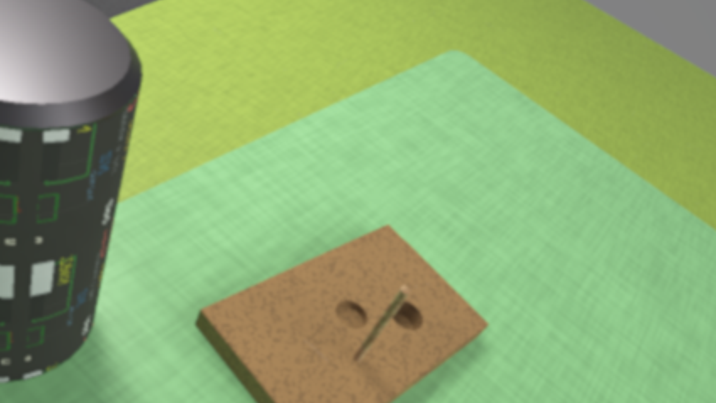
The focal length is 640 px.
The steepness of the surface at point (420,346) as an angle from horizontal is 0 deg.
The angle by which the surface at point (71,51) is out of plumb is 90 deg.
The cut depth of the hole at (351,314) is 5 mm.
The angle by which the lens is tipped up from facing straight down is 54 deg.
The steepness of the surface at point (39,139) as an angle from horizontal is 89 deg.
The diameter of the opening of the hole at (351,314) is 16 mm.
